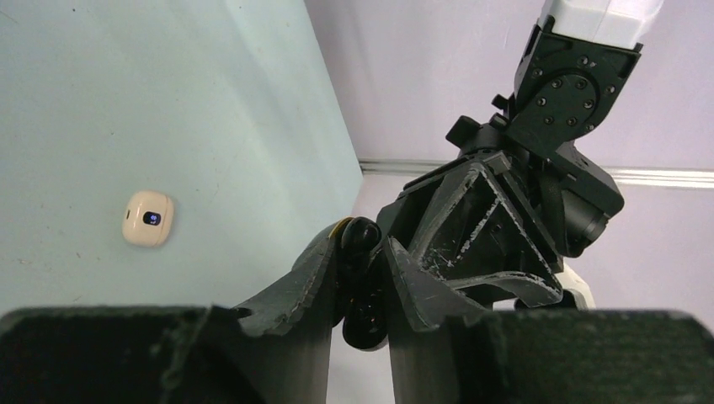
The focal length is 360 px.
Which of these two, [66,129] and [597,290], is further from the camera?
[597,290]

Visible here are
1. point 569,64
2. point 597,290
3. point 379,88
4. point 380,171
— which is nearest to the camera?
point 569,64

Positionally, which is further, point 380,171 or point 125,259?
point 380,171

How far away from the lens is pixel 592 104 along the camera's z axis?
9.07 inches

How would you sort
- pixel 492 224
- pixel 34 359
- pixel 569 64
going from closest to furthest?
pixel 34 359 → pixel 492 224 → pixel 569 64

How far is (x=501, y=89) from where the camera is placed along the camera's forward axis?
71.7 centimetres

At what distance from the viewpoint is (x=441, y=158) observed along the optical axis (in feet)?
2.969

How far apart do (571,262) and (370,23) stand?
600 millimetres

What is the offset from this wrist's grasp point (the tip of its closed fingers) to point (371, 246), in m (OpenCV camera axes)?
(0.005, 0.001, 0.003)

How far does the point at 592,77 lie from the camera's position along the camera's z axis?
223 mm

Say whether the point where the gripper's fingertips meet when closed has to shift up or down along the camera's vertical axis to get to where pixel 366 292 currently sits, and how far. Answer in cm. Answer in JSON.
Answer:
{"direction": "down", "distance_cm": 1.9}

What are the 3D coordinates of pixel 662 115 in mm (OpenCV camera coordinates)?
(561, -163, 665)

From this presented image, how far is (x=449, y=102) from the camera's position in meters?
0.768

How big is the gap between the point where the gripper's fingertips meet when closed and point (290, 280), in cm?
5.6

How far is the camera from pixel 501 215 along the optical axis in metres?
0.198

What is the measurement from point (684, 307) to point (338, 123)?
2.348ft

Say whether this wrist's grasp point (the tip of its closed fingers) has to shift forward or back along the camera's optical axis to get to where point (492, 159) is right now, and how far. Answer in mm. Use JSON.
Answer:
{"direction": "forward", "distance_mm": 48}

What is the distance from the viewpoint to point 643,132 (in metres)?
0.699

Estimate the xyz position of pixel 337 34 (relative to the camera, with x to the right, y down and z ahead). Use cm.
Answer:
(-4.5, -33.5, 71.6)

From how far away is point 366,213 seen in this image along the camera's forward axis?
892mm

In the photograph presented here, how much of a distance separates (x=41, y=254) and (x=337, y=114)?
0.585m

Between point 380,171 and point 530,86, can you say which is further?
point 380,171

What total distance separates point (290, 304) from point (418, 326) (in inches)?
1.18

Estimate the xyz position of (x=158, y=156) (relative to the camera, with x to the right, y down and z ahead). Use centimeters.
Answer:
(-20.9, -4.9, 37.3)

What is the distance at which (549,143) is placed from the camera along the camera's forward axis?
0.252 meters

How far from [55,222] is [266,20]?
15.17 inches

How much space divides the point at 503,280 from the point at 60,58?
14.28 inches
